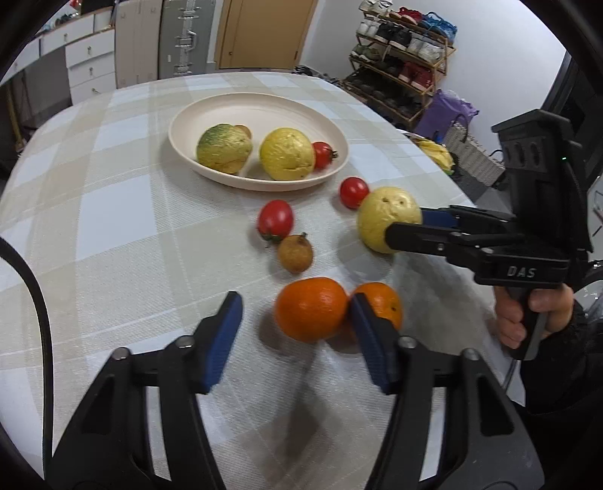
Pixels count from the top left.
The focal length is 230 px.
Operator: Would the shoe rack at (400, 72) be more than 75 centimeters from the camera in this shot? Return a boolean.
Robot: True
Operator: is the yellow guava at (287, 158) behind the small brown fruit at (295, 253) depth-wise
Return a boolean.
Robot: True
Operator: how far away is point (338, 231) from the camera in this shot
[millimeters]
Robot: 199 millimeters
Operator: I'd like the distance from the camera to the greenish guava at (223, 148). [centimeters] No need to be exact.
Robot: 17 centimeters
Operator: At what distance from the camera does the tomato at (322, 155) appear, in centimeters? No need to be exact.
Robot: 22 centimeters
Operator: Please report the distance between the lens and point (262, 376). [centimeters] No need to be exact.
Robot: 12 centimeters
